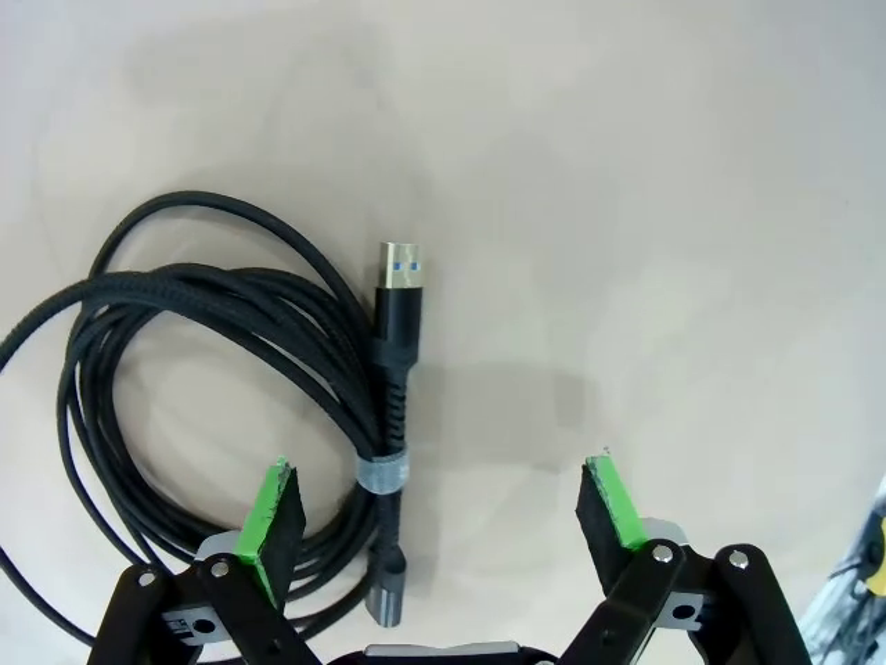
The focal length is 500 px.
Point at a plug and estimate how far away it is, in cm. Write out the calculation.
Position in the image: (399, 266)
Endpoints: (392, 378), (403, 244)
Size in the image = sqrt((403 - 392)^2 + (378 - 244)^2) = 134 px
Physical size ≈ 3.7 cm
Depth = focal length * physical size / size in the image = 500 * 3.7 / 134 = 13.8 cm
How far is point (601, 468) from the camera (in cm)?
12.8
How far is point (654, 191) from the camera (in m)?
0.14
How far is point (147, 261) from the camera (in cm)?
14.5
